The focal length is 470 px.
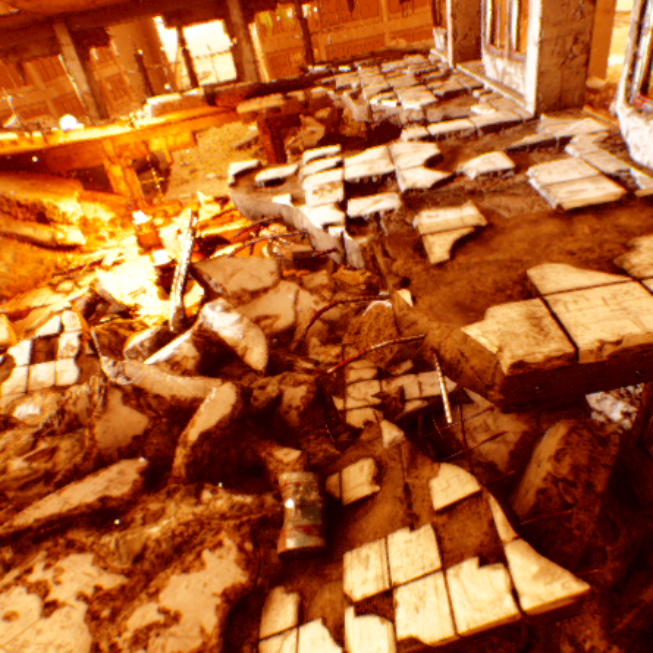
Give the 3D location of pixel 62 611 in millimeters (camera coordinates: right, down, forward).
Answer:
(-2590, 2825, 4562)

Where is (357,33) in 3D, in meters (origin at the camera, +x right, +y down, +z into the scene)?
(2.47, -21.43, 36.88)

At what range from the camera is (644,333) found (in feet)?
7.50

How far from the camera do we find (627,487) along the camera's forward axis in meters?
4.94

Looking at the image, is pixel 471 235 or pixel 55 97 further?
pixel 55 97

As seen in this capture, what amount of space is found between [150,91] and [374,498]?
14.9 metres

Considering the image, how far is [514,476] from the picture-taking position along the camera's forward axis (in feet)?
18.8

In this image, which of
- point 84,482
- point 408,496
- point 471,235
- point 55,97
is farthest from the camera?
point 55,97

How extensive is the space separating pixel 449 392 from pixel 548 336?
4.29 metres

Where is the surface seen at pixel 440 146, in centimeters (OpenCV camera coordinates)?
(143, -218, 593)

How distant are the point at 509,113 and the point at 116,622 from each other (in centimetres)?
732

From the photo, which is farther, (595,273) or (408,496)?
(408,496)

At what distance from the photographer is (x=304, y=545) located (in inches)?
180

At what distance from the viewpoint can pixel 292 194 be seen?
5.46 meters

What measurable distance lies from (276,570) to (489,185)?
4674mm

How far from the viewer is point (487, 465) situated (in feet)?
19.5

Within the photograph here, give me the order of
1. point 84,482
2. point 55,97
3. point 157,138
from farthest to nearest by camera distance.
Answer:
point 55,97 > point 157,138 > point 84,482

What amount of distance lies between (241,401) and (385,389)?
211cm

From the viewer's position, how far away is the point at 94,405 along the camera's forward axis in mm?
6515

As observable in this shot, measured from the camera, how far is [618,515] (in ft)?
15.4

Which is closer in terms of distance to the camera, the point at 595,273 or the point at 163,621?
the point at 595,273

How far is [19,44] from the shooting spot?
1507cm

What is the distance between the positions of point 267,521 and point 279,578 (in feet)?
2.11
